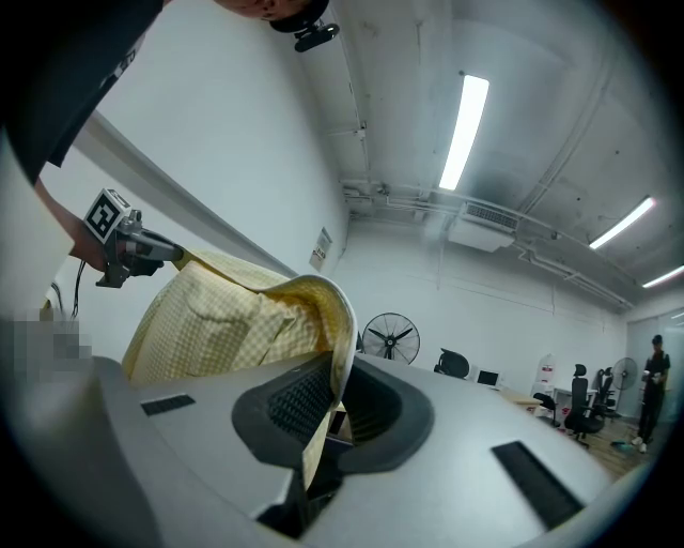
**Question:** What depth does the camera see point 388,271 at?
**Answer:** 2.70 meters.

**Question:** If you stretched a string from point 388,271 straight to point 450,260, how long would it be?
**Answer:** 1.12 meters.

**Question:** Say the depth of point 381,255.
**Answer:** 2.82 meters.

